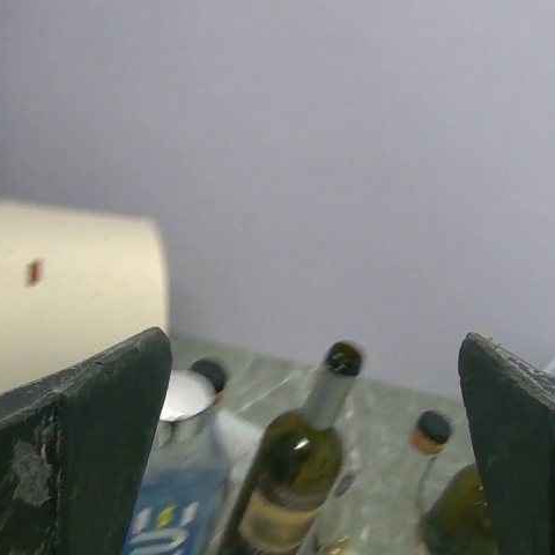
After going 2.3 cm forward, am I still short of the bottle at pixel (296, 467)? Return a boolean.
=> True
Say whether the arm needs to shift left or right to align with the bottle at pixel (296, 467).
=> Left
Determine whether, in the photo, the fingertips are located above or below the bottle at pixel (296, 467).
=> Above
